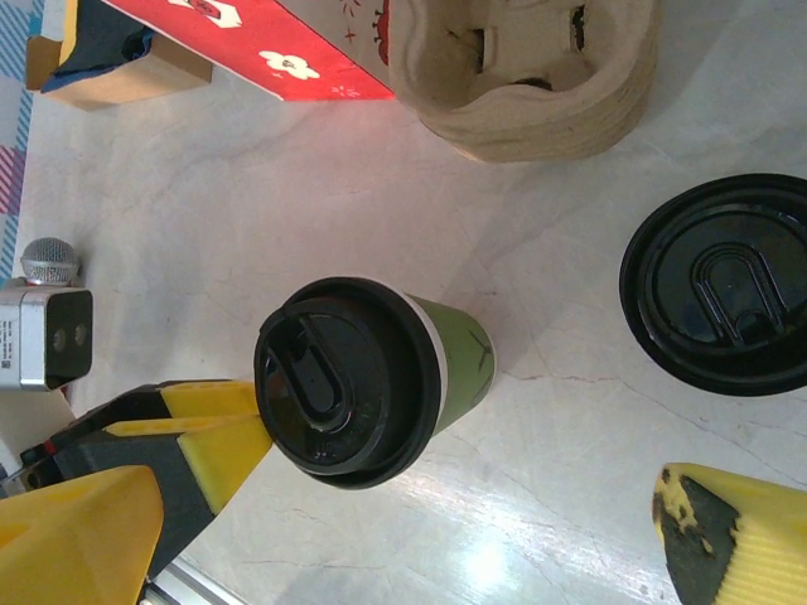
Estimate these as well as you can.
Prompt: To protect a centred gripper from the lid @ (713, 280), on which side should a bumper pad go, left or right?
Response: right

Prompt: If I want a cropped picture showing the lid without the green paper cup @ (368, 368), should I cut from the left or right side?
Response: left

